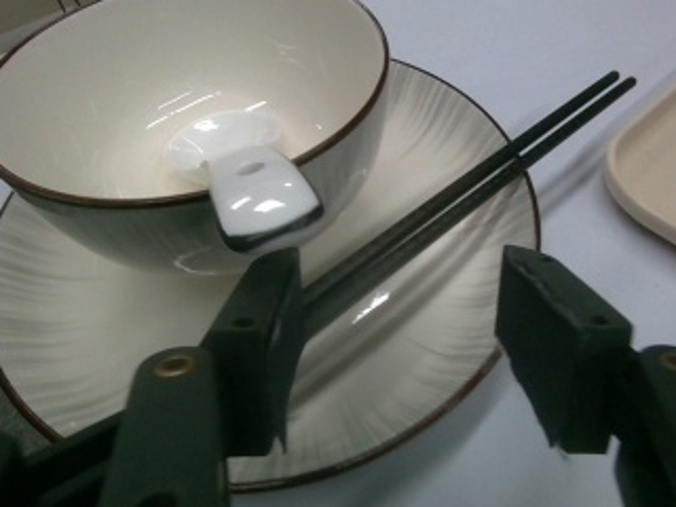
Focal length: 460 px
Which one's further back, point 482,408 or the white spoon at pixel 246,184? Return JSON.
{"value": "point 482,408"}
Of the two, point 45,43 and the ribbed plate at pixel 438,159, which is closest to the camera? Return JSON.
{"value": "point 45,43"}
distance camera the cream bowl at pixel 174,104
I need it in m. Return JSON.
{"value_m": 0.176}
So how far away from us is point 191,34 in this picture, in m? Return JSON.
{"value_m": 0.170}
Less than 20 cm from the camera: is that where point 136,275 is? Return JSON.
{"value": true}
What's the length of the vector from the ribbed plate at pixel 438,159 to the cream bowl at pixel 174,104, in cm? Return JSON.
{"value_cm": 10.5}
